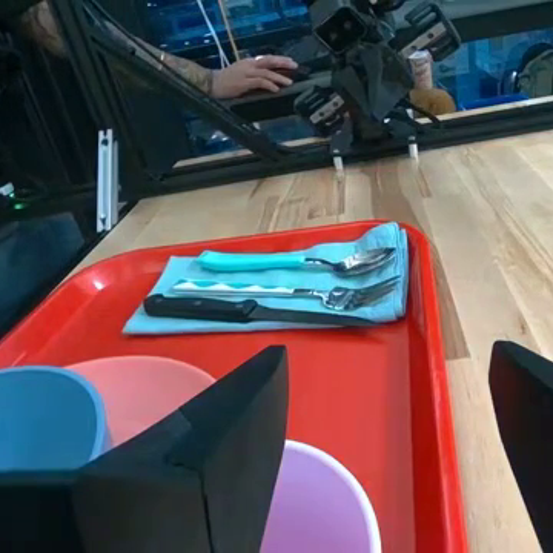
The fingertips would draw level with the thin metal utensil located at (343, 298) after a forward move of 0.269 m.
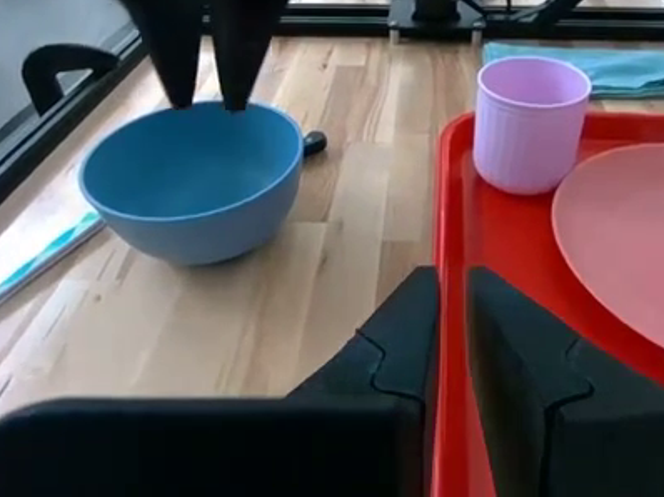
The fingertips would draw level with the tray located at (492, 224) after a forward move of 0.296 m.
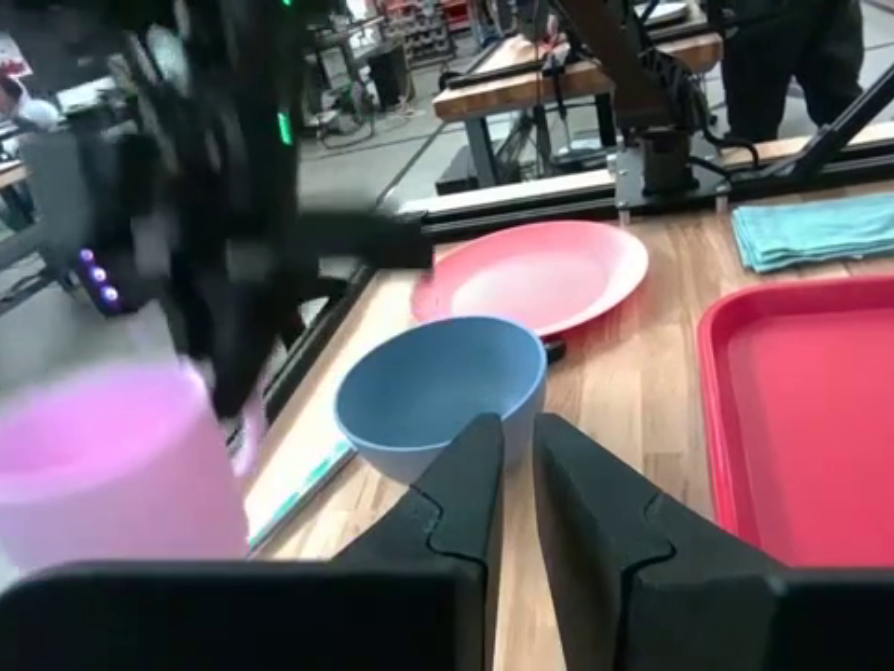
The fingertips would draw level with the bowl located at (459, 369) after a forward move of 0.348 m.
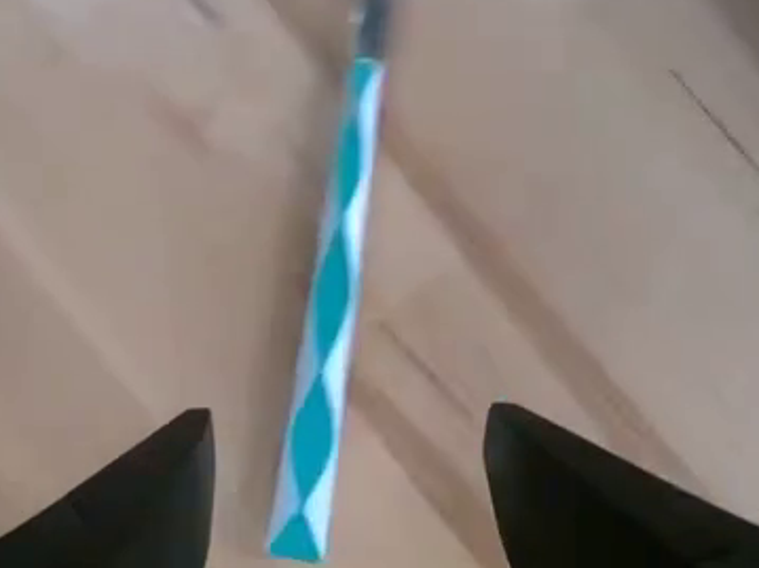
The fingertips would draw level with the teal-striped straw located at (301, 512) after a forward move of 0.044 m.
